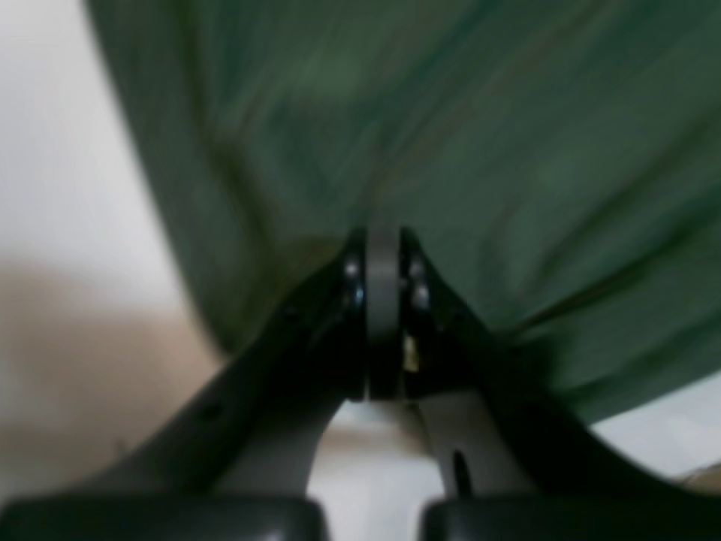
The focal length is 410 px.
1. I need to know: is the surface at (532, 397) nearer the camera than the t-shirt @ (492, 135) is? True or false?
True
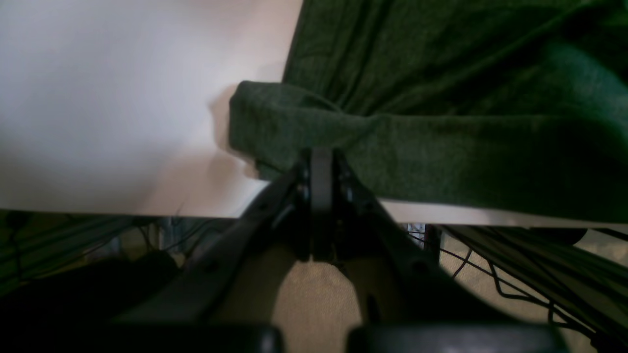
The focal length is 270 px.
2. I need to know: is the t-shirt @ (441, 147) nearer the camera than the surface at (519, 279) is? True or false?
True
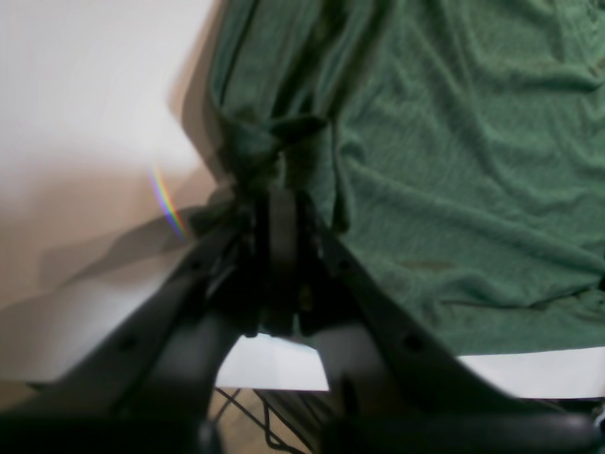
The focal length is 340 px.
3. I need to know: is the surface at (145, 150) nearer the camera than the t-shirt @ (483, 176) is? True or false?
True
